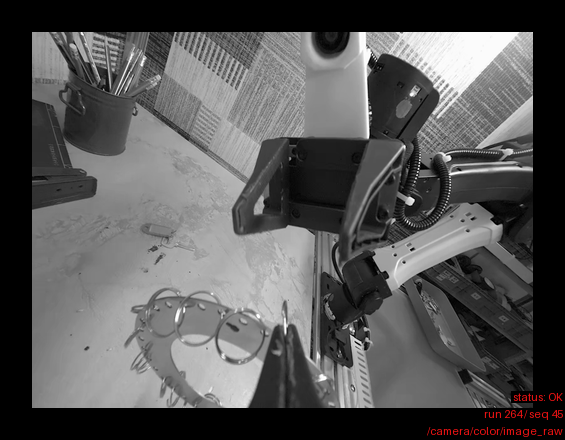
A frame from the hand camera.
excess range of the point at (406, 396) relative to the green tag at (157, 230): 8.9 cm.
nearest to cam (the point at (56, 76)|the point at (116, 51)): The point at (56, 76).
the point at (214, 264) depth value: 38.3 cm.
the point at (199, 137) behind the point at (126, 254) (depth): 37.5 cm.
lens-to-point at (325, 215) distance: 16.5 cm.
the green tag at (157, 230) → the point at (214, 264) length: 10.8 cm.
